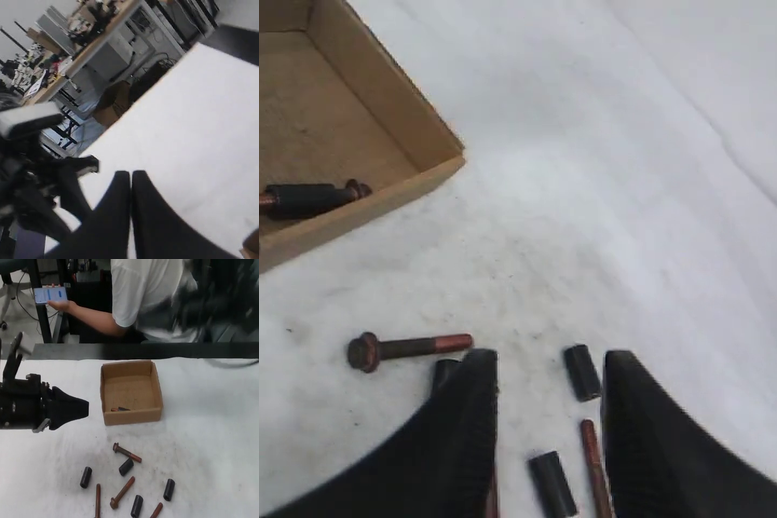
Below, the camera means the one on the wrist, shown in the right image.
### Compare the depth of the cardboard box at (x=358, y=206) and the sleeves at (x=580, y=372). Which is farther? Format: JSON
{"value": "sleeves"}

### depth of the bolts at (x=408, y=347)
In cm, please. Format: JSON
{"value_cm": 28.7}

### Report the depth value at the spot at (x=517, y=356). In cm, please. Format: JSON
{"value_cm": 33.9}

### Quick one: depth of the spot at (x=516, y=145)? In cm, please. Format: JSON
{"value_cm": 45.5}

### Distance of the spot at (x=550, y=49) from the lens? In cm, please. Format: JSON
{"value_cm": 58.4}

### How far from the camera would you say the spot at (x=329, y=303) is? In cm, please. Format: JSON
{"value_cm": 28.5}

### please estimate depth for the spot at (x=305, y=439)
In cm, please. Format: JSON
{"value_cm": 24.8}

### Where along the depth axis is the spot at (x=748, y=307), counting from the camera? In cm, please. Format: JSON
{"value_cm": 54.4}

